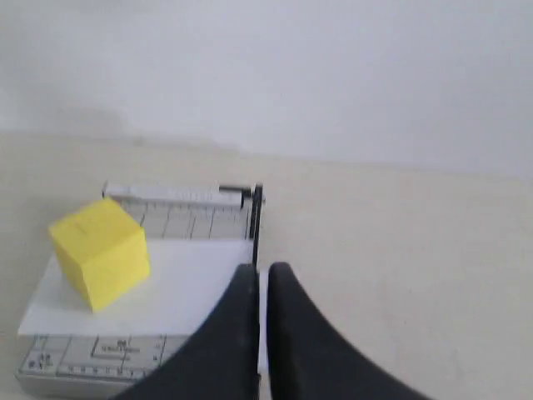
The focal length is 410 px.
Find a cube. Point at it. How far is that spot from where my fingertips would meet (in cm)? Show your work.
Where the fingertips would meet: pixel (263, 290), depth ≈ 12.0 cm
Cube: pixel (98, 241), depth ≈ 36.4 cm
Ahead = object depth − fingertip depth = 36.4 − 12.0 = 24.4 cm
Right of the fingertips ≈ -14.6 cm
Down from the fingertips ≈ 2.1 cm
Straight-line distance = √(ahead² + right² + down²) = √(24.4² + (-14.6)² + 2.1²) = 28.5 cm
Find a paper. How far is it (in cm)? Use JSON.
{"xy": [172, 302], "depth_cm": 39.5}
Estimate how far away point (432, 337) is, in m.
0.417
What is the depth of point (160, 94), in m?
0.566
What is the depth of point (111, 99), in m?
0.578
